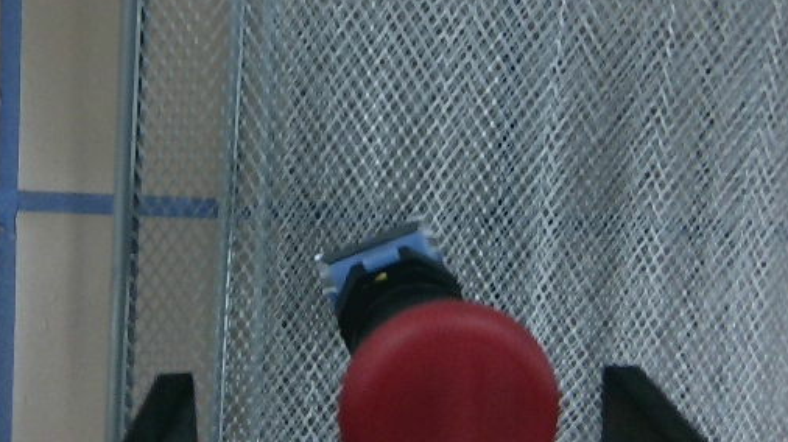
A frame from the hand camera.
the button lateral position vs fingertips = 0.3in right
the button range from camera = 4.8in
